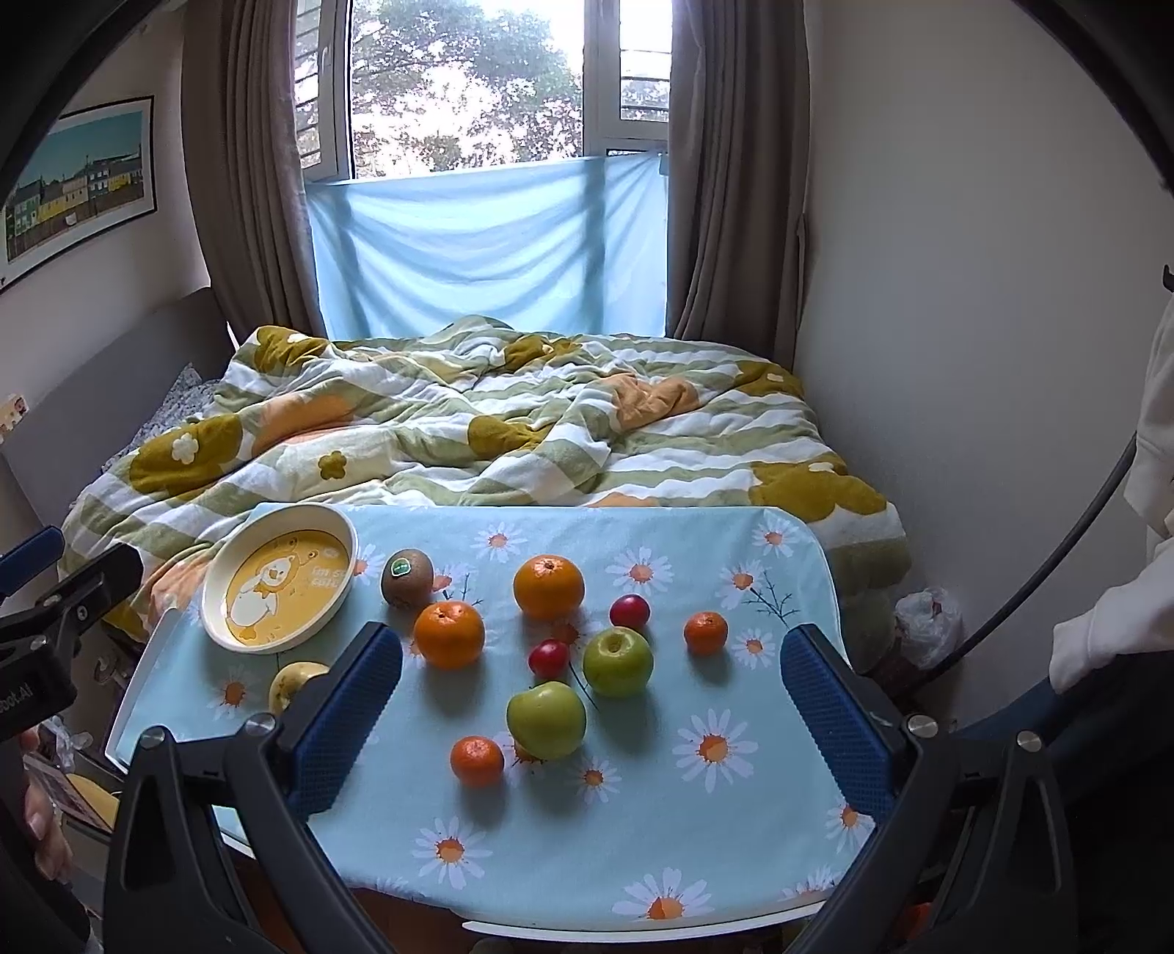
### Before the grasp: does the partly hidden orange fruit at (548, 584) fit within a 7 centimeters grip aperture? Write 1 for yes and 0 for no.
1

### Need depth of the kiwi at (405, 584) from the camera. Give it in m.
Approx. 0.366 meters.

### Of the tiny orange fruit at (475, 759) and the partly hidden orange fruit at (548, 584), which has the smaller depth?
The tiny orange fruit.

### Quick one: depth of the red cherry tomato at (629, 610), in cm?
Approx. 36.0 centimeters.

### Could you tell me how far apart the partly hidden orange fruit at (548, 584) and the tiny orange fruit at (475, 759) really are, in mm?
Approx. 150 millimeters.

